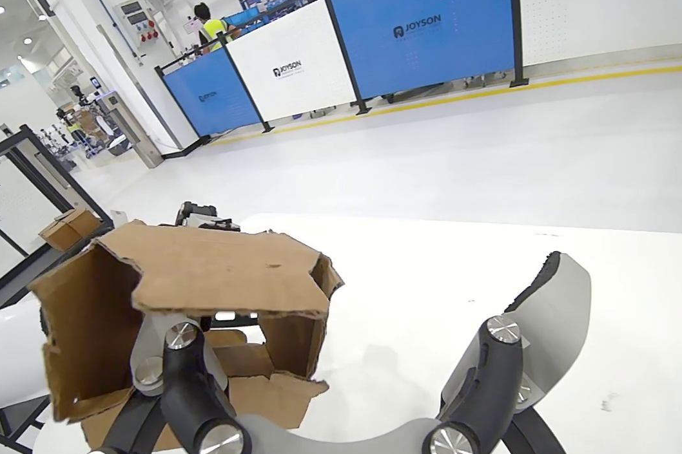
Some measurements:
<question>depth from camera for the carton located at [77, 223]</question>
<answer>Roughly 1.160 m.</answer>
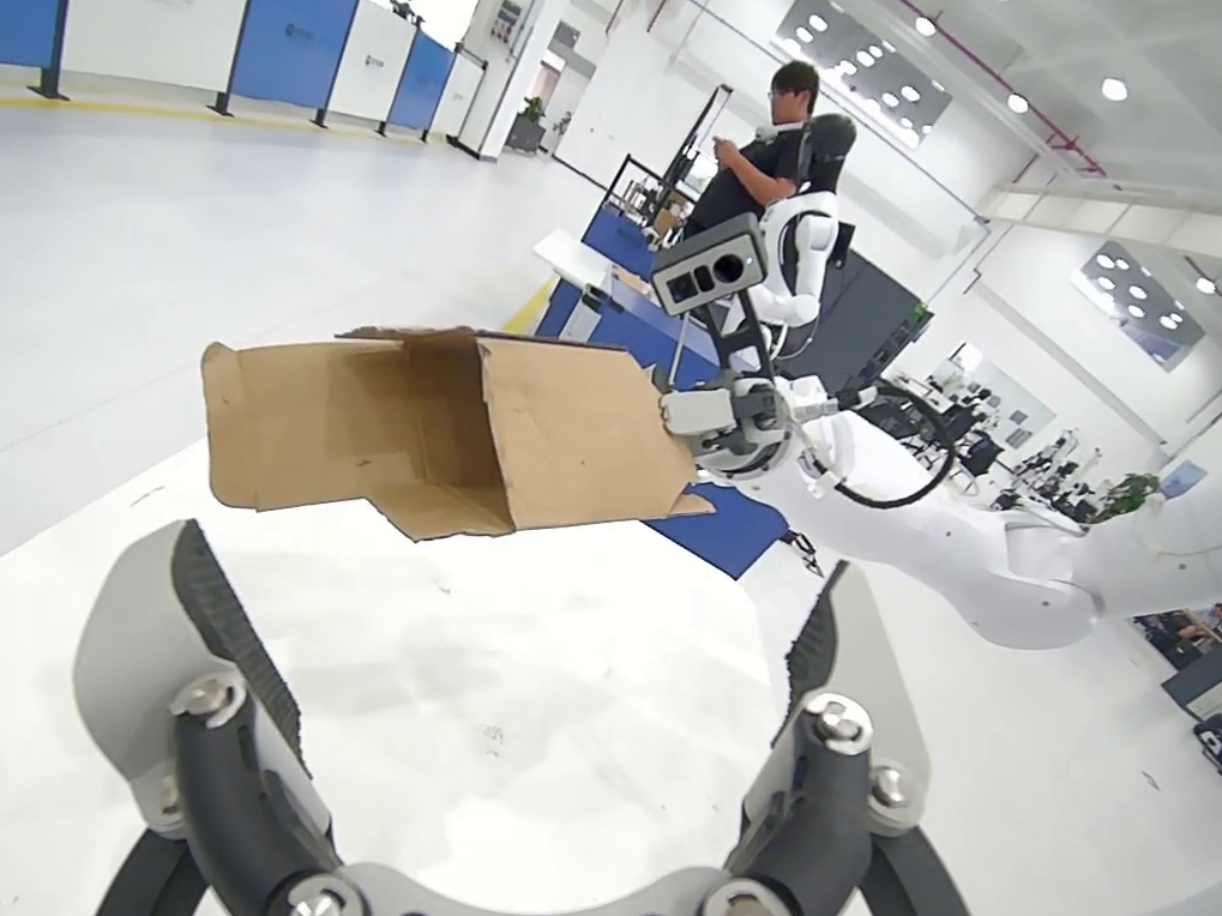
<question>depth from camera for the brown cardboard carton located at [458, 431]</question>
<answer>Roughly 0.243 m.</answer>
